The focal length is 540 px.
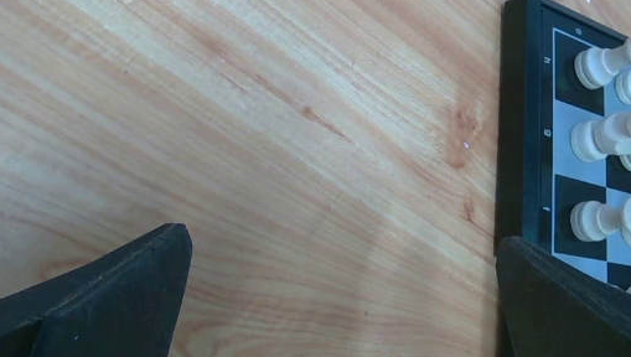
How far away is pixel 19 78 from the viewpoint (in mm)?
147

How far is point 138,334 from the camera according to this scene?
11.6cm

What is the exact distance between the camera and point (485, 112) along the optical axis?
218mm

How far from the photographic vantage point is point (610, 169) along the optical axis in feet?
0.724

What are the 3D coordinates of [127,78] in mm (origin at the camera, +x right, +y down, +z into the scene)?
(-55, -29, 159)

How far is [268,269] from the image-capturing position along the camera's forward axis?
169 millimetres

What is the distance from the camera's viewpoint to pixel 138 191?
0.156 m

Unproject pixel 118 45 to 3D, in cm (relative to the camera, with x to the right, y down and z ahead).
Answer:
(-5.8, -3.9, 15.9)

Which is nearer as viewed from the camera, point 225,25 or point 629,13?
point 225,25

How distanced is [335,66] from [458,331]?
0.107m

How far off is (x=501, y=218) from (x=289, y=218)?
0.089m

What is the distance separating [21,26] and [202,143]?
5.8 centimetres

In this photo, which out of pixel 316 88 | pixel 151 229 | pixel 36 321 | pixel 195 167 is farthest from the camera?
pixel 316 88

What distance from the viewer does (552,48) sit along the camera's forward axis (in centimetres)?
21.7

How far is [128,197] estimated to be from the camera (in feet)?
0.506

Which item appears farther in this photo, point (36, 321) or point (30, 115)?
point (30, 115)

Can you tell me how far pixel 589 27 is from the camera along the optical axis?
230 millimetres

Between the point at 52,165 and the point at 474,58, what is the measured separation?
0.161 meters

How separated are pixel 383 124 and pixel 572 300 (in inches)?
4.35

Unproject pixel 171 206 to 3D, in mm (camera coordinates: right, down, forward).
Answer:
(-42, 8, 159)

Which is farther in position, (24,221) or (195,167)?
(195,167)

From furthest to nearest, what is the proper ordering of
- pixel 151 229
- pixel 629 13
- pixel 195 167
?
pixel 629 13
pixel 195 167
pixel 151 229

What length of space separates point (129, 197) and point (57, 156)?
0.071 ft
